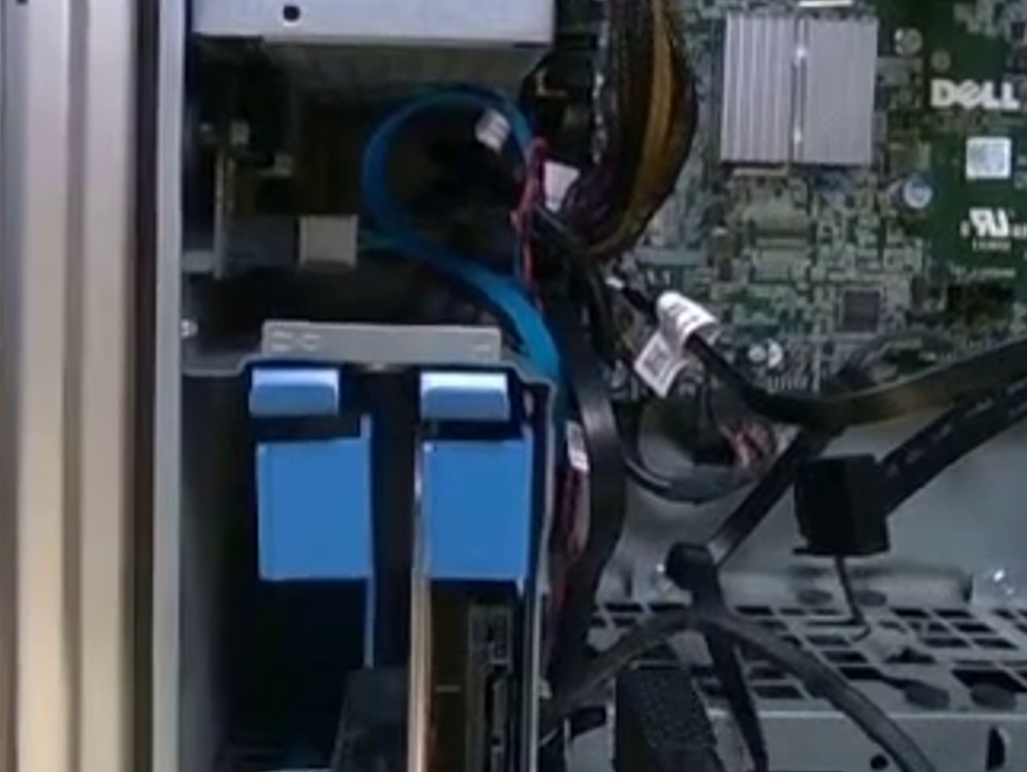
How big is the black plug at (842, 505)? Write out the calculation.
Physical size ≈ 1.4 cm
Edge pixels: (842, 457), (842, 556)
Apparent size = 556 - 457 = 99 px
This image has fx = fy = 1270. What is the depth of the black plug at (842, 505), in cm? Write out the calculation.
Distance from the camera = focal length · physical size / apparent size = 1270 · 1.4 / 99 = 18.0 cm
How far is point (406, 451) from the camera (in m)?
0.242
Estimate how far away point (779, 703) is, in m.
0.303
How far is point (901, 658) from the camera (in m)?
0.335
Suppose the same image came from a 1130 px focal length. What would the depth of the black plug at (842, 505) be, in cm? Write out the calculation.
Distance from the camera = focal length · physical size / apparent size = 1130 · 1.4 / 99 = 16.0 cm
